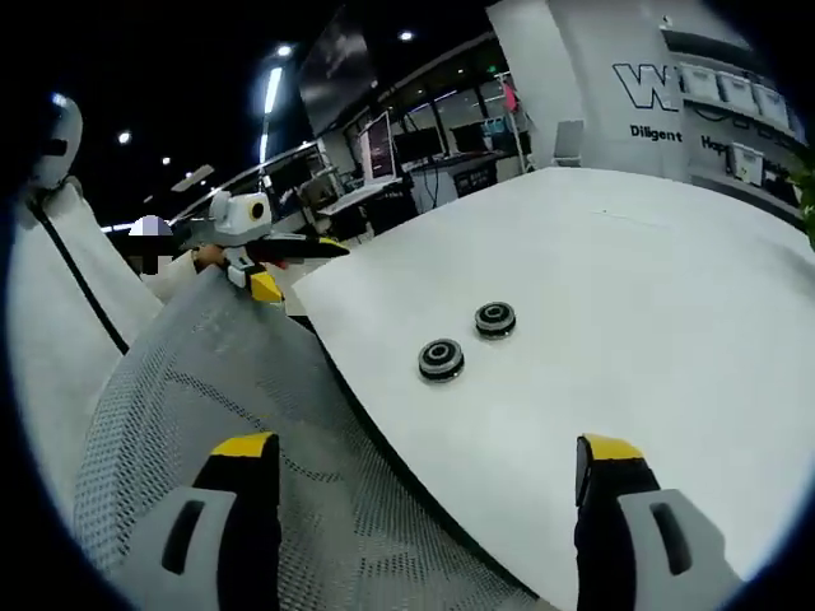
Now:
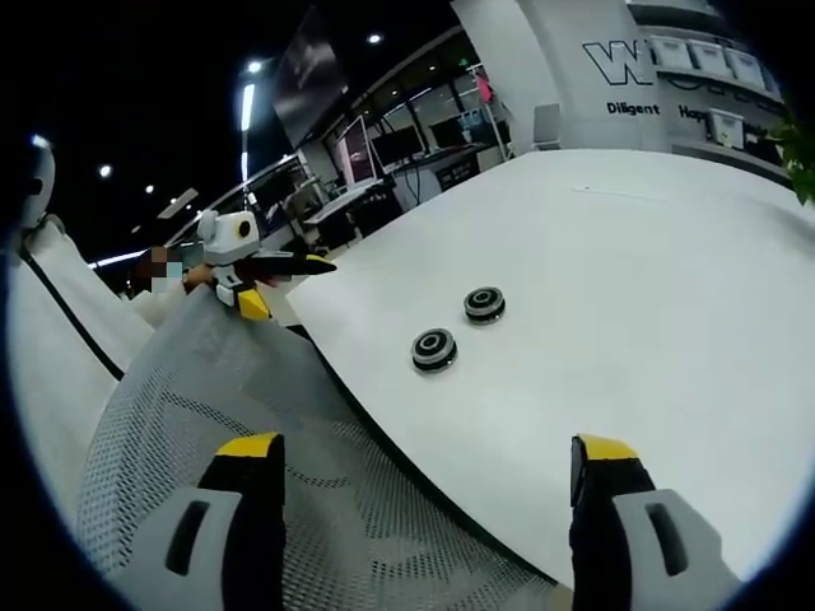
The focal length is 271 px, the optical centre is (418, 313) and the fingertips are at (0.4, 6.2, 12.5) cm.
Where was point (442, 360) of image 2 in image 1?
[449, 371]
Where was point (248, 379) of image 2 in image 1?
[253, 365]
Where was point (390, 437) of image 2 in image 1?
[392, 443]
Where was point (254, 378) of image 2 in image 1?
[258, 364]
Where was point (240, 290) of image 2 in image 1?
[251, 272]
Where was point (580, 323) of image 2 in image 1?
[588, 343]
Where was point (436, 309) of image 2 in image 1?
[446, 318]
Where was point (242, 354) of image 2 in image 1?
[249, 339]
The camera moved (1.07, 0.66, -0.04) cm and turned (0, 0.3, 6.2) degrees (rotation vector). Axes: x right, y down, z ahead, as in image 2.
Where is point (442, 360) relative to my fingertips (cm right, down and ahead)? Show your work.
Match in image 1: (449, 371)
Lens distortion: small
Corrected for the turn = (449, 371) rotated by (0, -0.3, -6.2) degrees = (454, 367)
Disparity in x = 454 - 442 = 12 px
Pixels from centre = 454 - 418 = 36 px
Depth = (focal length * move right - pixels from centre * move ahead) / disparity = (271 * 1.07 - 36 * (-0.04)) / 12 = (289.97 - (-1.44)) / 12 = 291.41 / 12 = 24.3 cm
Right of the camera = (x - centre x) * depth / focal length = (442 - 418) * 24.3 / 271 = 2.2 cm
Down from the camera = (y - centre y) * depth / focal length = (360 - 313) * 24.3 / 271 = 4.2 cm
Offset = (right, down, depth) - fingertips = (2.2, 4.2, 24.3) - (0.4, 6.2, 12.5) = (1.8, -2.0, 11.8) cm
If I closed now, would that point be between the fingertips? no
